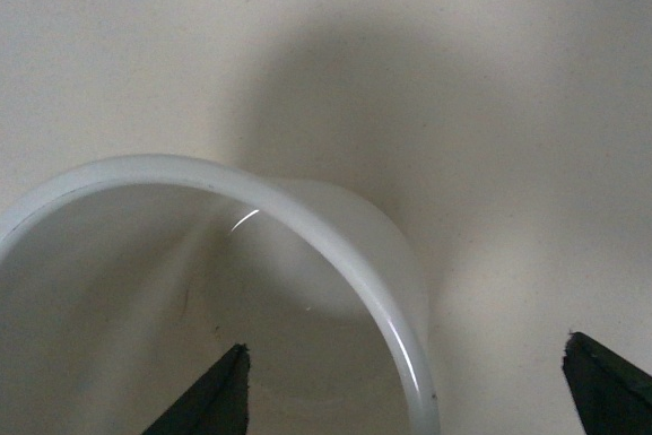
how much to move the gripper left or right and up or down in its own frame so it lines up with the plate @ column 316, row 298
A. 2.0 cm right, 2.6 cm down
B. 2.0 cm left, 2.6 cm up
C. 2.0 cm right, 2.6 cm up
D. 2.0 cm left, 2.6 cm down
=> D. 2.0 cm left, 2.6 cm down
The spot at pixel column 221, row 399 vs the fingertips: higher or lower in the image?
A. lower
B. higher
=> A. lower
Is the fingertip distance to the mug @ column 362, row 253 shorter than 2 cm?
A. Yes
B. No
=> B. No
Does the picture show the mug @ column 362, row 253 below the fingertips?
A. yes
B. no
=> B. no
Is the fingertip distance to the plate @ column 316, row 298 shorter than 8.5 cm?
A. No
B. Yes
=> B. Yes
